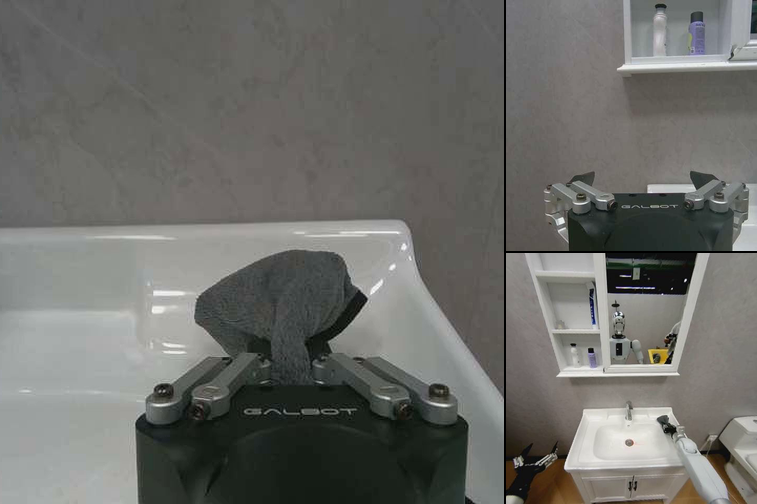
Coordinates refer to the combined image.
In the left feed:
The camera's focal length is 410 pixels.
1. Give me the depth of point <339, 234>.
333 millimetres
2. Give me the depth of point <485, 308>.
384 millimetres
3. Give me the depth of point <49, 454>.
257 millimetres
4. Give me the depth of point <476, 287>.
374 millimetres
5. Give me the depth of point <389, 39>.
290 millimetres
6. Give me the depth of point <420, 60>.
296 millimetres
